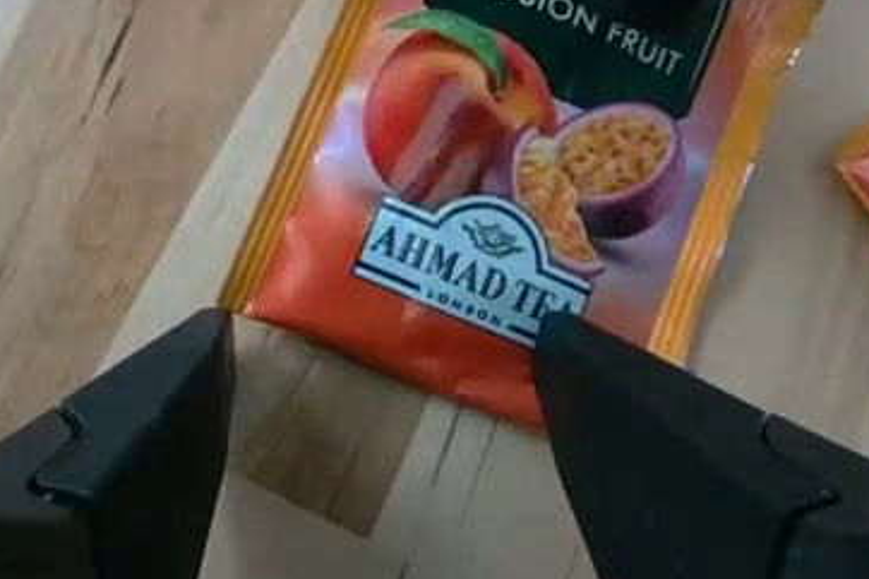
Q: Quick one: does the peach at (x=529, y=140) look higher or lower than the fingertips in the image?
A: higher
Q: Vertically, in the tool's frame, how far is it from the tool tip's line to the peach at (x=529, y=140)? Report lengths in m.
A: up by 0.029
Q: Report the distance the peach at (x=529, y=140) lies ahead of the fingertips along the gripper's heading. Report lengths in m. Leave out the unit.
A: 0.009
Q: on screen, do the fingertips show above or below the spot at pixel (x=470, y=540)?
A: above
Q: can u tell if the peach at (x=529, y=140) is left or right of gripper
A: right
